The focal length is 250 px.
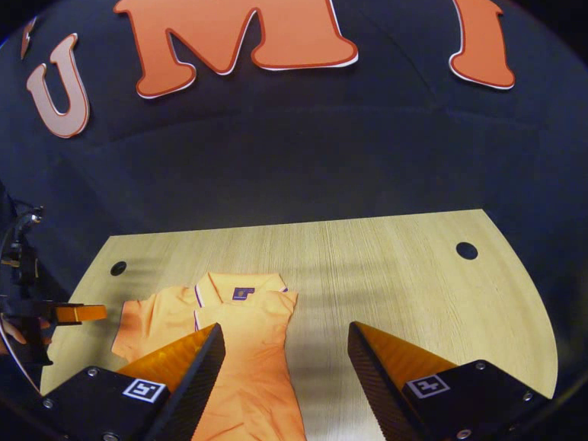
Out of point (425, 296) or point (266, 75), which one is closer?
point (266, 75)

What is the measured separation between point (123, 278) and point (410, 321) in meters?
0.634

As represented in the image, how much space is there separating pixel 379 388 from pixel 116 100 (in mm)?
554

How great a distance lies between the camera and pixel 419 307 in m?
0.351

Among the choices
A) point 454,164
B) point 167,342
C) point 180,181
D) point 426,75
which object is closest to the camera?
point 426,75

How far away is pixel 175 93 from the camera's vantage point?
0.319m

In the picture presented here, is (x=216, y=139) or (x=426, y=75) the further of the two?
(x=216, y=139)

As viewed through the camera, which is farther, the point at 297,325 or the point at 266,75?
the point at 297,325

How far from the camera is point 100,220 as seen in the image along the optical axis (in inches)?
23.38

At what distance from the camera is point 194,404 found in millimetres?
71

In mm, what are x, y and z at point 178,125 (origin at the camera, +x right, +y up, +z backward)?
(-203, 196, -371)

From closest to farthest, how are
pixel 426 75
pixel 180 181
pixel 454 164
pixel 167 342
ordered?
pixel 426 75 → pixel 167 342 → pixel 454 164 → pixel 180 181

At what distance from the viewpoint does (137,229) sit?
62.6 cm

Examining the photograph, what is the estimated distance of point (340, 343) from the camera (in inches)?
12.76

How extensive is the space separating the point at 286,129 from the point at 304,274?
30.0cm

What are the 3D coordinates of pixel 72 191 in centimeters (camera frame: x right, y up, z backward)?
(-64.8, 10.6, -49.0)

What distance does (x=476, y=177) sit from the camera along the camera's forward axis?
0.420 m

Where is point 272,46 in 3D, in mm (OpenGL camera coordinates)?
(-25, 281, -259)

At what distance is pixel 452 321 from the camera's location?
1.023 ft

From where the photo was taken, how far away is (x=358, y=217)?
21.90 inches

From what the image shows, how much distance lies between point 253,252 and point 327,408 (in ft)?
1.252

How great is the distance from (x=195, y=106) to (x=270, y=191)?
247 mm

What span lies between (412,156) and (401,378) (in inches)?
16.96
